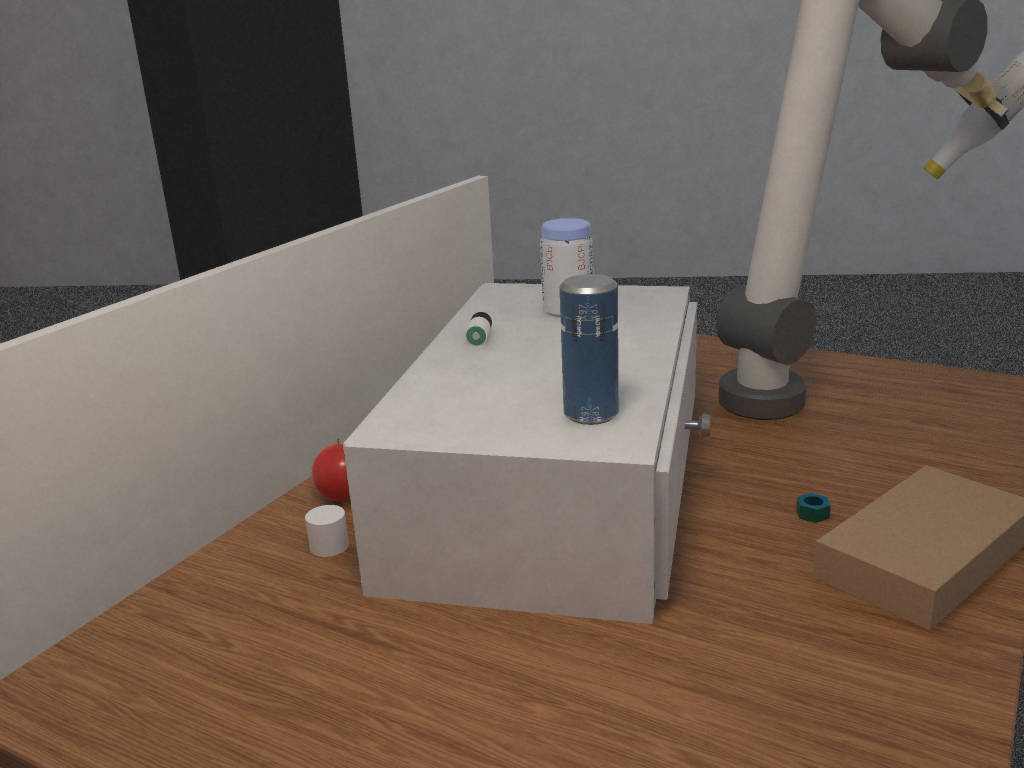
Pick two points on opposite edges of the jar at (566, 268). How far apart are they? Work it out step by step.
Physical size ~ 6.2 cm
Edge pixels: (541, 268), (592, 268)
Size in pixels = 592 - 541 = 51 px
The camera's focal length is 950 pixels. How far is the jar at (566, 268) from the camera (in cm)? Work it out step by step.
Distance from the camera = focal length * physical size / size in pixels = 950 * 6.2 / 51 = 115.5 cm
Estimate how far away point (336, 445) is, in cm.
111.5
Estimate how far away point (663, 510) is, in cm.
85.5
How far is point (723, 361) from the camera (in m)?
1.473
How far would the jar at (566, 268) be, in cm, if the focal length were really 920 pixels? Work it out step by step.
Distance from the camera = focal length * physical size / size in pixels = 920 * 6.2 / 51 = 111.8 cm
